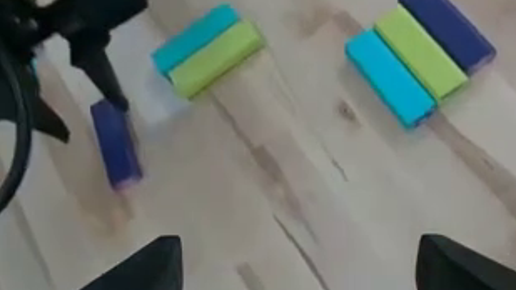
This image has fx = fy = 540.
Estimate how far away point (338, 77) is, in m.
0.392
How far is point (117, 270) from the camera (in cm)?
8.6
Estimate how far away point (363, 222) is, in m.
0.357
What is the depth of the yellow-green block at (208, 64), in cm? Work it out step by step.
True size ~ 7.5 cm
Opposite edges: (176, 88), (256, 30)
Apparent size = sqrt((256 - 176)**2 + (88 - 30)**2) = 99 px
Distance = focal length * true size / apparent size = 540 * 7.5 / 99 = 40.9 cm
